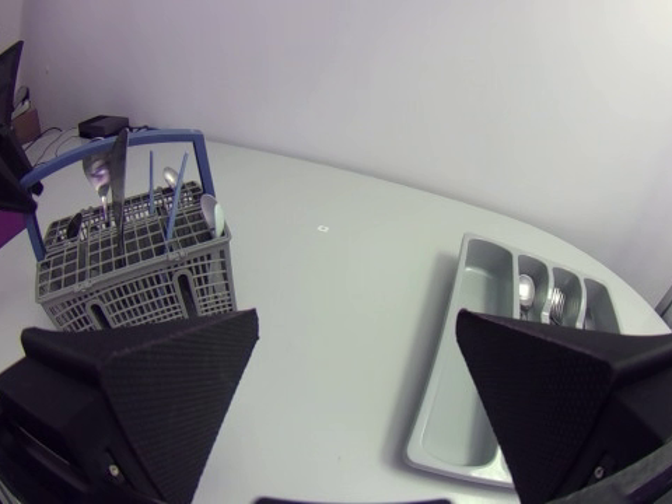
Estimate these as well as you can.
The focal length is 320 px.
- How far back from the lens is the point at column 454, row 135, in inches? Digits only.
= 25.0
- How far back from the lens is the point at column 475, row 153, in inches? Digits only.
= 25.1
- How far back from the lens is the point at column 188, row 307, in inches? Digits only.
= 11.3
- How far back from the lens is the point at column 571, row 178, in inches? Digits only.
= 22.5
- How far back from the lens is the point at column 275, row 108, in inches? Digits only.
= 29.5
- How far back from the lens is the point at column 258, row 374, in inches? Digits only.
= 12.4
